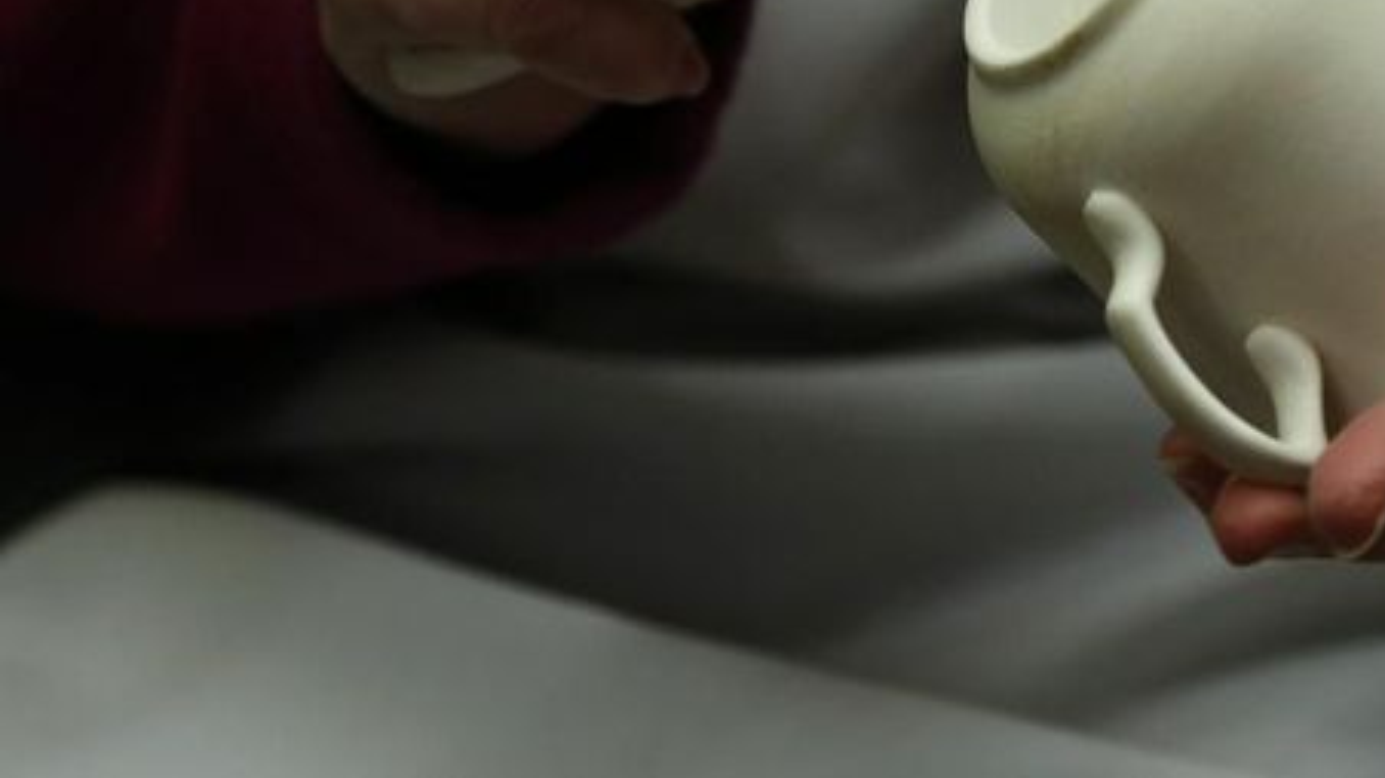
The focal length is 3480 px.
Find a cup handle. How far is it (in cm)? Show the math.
Pixel: (1181, 381)
Edge pixels: (1083, 206), (1306, 473)
Size in the image = sqrt((1306 - 1083)^2 + (473 - 206)^2) = 348 px
True size: about 4.2 cm
Distance = focal length * true size / size in the image = 3480 * 4.2 / 348 = 42.0 cm
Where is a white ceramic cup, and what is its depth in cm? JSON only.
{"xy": [1279, 93], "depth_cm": 41.8}
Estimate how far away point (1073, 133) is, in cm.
42.4
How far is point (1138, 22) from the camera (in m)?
0.418
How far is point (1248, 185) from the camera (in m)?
0.422
